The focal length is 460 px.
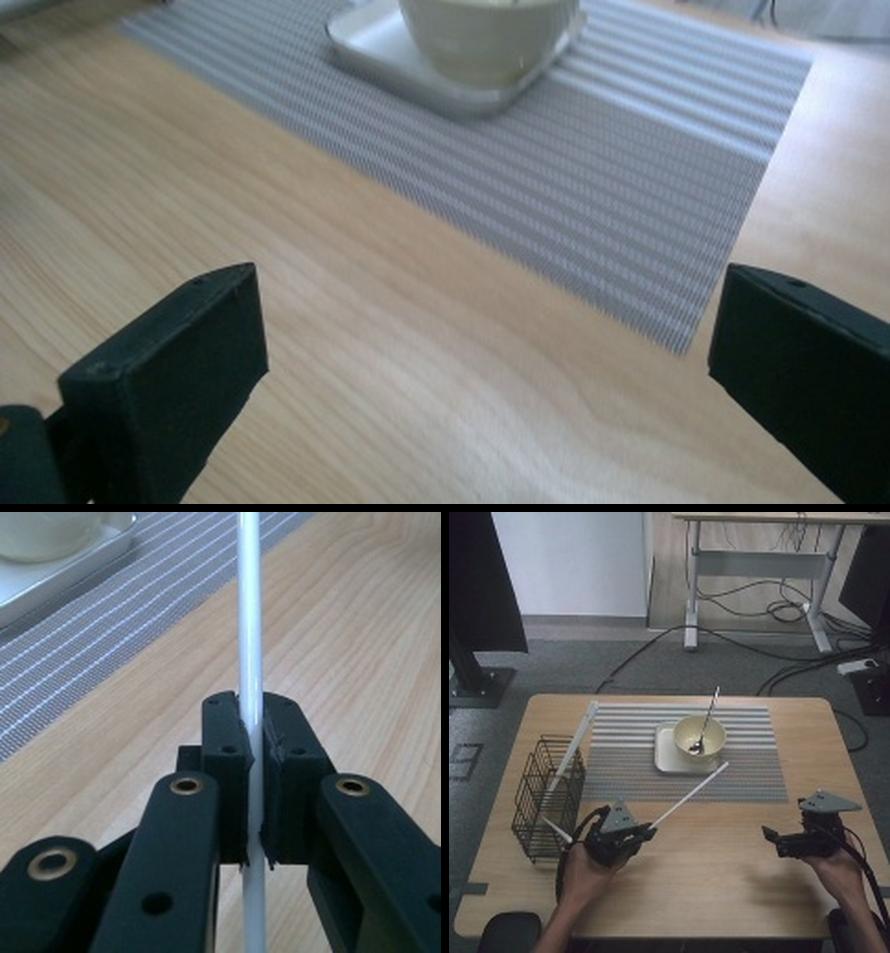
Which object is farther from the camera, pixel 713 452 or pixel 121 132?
pixel 121 132

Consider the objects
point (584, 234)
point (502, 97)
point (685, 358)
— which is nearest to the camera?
point (685, 358)

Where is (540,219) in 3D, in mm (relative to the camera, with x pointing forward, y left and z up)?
(233, -50, 17)

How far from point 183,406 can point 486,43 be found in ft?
0.80

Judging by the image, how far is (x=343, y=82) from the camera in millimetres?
304

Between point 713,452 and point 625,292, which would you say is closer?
point 713,452

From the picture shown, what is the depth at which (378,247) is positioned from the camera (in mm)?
221

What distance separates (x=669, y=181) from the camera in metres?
0.25

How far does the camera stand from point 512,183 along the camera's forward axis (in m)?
0.25

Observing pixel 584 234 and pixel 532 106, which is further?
pixel 532 106

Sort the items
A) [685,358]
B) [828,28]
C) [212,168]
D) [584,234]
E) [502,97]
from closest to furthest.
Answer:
[685,358], [584,234], [212,168], [502,97], [828,28]

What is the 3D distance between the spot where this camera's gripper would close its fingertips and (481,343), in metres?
0.08

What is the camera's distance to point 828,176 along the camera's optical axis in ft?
0.84

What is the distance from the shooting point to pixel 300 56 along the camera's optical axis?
1.064 ft

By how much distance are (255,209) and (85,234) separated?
82mm

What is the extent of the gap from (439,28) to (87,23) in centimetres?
29.2

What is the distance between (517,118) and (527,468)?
20.2 centimetres

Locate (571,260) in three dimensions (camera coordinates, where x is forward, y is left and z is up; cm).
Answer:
(21.7, -6.2, -0.3)

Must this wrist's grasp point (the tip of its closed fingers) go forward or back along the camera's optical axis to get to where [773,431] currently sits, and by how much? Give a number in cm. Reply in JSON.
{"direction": "back", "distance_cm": 4.0}

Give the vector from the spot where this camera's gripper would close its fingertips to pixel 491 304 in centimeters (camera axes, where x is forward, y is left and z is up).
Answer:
(9.0, -1.3, -1.4)

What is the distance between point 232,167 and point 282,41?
0.454 ft

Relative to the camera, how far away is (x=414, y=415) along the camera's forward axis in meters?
0.17

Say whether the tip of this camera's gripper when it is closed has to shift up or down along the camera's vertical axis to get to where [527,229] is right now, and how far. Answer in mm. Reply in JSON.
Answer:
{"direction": "up", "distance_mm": 20}

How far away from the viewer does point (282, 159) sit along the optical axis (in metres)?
0.26

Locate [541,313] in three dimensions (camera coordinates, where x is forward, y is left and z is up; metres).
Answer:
(0.199, -0.044, -0.027)

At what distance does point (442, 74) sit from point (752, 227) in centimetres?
20.3

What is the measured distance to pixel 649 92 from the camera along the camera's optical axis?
305mm
